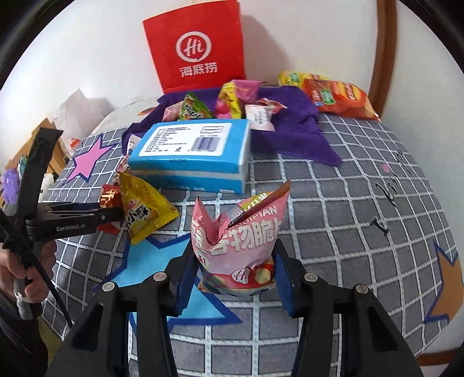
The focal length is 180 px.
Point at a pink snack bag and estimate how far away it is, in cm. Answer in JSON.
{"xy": [241, 231], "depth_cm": 8.6}
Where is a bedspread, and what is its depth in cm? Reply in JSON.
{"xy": [333, 202], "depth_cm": 20.0}
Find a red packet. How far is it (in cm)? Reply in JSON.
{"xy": [109, 197], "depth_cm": 20.0}
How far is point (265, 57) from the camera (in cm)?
41.1
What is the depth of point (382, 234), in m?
0.16
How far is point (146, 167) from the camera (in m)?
0.21
